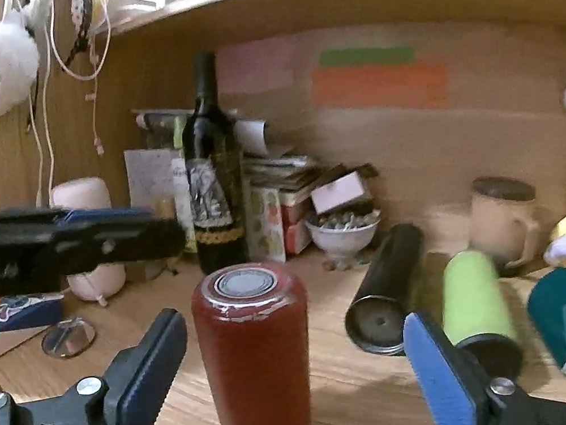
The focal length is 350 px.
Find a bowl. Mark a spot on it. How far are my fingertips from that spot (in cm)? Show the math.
Where the fingertips would meet: at (295, 323), depth: about 12.9 cm
Bowl: at (339, 242), depth: about 47.5 cm
Ahead = object depth - fingertip depth = 47.5 - 12.9 = 34.6 cm
Right of the fingertips: about 6.3 cm
Down from the fingertips: about -1.5 cm
Straight-line distance = sqrt(ahead^2 + right^2 + down^2) = sqrt(34.6^2 + 6.3^2 + (-1.5)^2) = 35.2 cm
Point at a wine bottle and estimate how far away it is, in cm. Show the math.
Location: (210, 142)
Opposite edges: (186, 165), (240, 159)
Size in pixels = sqrt((240 - 186)^2 + (165 - 159)^2) = 54 px
Physical size: about 6.9 cm
Depth = focal length * physical size / size in pixels = 350 * 6.9 / 54 = 44.7 cm
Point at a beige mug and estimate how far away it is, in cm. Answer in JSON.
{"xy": [505, 229], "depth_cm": 37.4}
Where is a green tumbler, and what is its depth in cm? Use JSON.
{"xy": [477, 324], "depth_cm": 22.6}
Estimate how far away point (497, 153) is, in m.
0.434
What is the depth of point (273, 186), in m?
0.477
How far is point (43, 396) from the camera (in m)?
0.235
